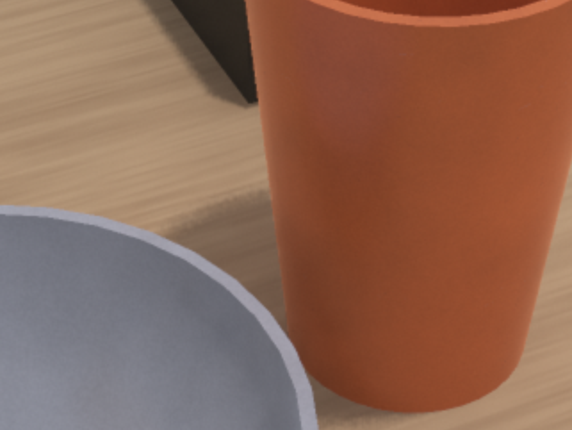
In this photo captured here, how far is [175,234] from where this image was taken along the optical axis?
0.516 meters

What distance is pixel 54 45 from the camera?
576mm

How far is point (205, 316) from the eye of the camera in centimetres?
43.1

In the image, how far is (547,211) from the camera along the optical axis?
1.460 feet

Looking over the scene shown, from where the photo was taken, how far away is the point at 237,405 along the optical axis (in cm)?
42.8

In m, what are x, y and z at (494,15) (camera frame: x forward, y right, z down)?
(0.395, 0.038, -0.037)

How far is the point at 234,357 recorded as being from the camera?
427 mm

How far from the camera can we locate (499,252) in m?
0.441

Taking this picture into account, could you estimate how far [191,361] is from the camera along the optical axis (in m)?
0.437

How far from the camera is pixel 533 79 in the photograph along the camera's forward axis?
1.338 ft
